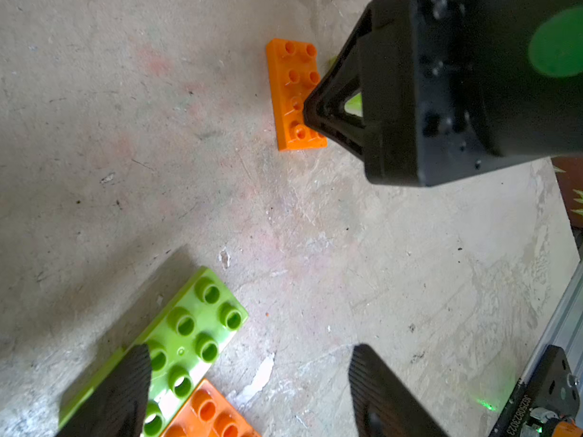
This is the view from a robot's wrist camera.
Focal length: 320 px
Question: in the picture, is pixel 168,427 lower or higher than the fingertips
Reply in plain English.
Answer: Pixel 168,427 is lower in the picture.

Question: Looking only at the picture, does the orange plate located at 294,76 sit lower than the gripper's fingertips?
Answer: No.

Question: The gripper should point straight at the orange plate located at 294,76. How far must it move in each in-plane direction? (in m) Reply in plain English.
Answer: Needs 0.025 m to the right and 0.054 m up to point at the orange plate located at 294,76.

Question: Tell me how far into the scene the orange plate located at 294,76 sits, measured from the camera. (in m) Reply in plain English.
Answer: Around 0.196 m.

